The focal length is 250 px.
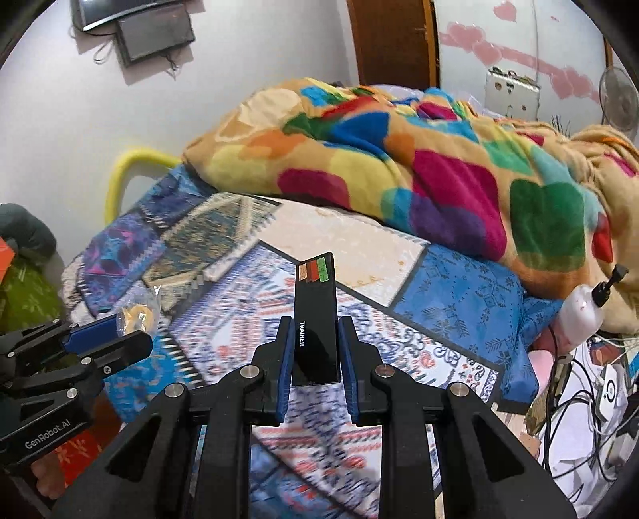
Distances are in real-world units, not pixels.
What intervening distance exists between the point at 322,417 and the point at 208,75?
5.189 feet

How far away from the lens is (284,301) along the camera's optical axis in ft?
0.855

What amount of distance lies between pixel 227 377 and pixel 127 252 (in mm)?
423

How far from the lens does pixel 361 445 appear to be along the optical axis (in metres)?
0.154

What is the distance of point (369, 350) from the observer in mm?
91

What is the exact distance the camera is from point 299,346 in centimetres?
12.0

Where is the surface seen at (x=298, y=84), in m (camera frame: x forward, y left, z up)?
(0.600, 0.040, 0.543)

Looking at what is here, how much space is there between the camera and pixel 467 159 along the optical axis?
284 mm

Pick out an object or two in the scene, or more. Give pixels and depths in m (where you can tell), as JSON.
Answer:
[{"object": "black cap", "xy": [602, 293]}, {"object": "flat black box", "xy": [315, 319], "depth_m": 0.125}]

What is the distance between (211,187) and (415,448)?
2.261ft

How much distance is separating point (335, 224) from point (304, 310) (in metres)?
0.208

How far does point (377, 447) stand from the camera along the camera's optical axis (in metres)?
0.151

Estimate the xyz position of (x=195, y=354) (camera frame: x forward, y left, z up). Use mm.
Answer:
(235, 127, -98)

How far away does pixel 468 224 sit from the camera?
269 mm

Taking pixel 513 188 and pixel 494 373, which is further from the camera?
pixel 513 188

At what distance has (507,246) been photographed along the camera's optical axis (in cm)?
24.7

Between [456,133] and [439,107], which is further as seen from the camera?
[439,107]

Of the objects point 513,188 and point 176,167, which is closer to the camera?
point 513,188
